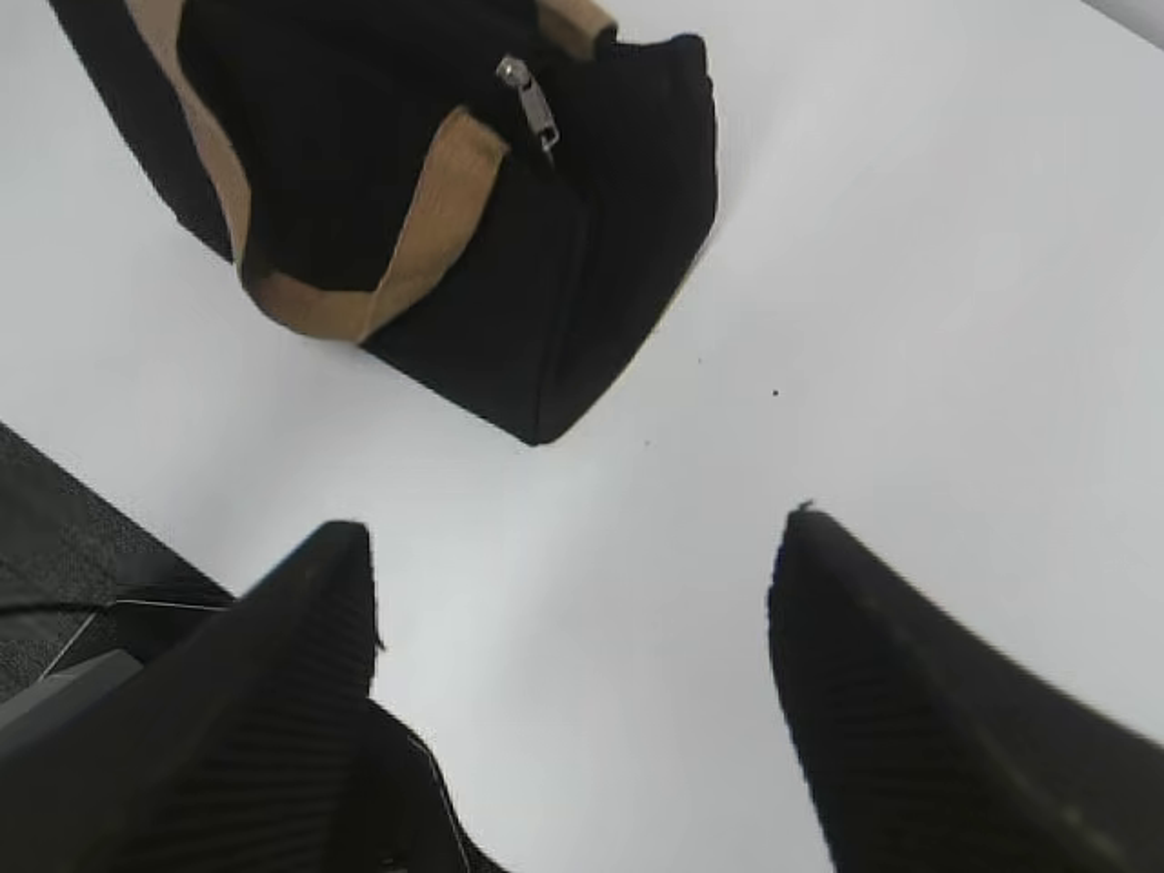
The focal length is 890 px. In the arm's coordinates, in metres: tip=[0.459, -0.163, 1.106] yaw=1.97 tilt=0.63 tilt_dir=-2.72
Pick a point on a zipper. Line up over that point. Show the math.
Zipper: pixel (515, 73)
Spot straight below the gripper: (575, 586)
Offset right in the picture ~ -0.019 m
Offset up in the picture ~ 0.166 m
Picture right, in the arm's axes = (cos(yaw), sin(yaw)) = (cos(1.97), sin(1.97)) = (-0.389, 0.921)
Picture up, in the arm's axes = (-sin(yaw), cos(yaw)) = (-0.921, -0.389)
Move = offset right * picture right + offset up * picture up = -0.019 * (-0.389, 0.921) + 0.166 * (-0.921, -0.389) = (-0.145, -0.082) m
New position = tip + move = (0.459, -0.163) + (-0.145, -0.082) = (0.314, -0.245) m
Distance to move = sqrt((-0.145)**2 + (-0.082)**2) = 0.167 m
Lined up before moving (within 0.02 m)? 0.167 >= 0.02, so no
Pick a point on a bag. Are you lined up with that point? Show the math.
Bag: pixel (462, 190)
Spot straight below the gripper: (575, 586)
Offset right in the picture ~ -0.038 m
Offset up in the picture ~ 0.136 m
Picture right, in the arm's axes = (cos(yaw), sin(yaw)) = (cos(1.97), sin(1.97)) = (-0.389, 0.921)
Picture up, in the arm's axes = (-sin(yaw), cos(yaw)) = (-0.921, -0.389)
Move = offset right * picture right + offset up * picture up = -0.038 * (-0.389, 0.921) + 0.136 * (-0.921, -0.389) = (-0.110, -0.088) m
New position = tip + move = (0.459, -0.163) + (-0.110, -0.088) = (0.349, -0.251) m
Distance to move = sqrt((-0.110)**2 + (-0.088)**2) = 0.141 m
Lined up (within 0.02 m)? 0.141 >= 0.02, so no
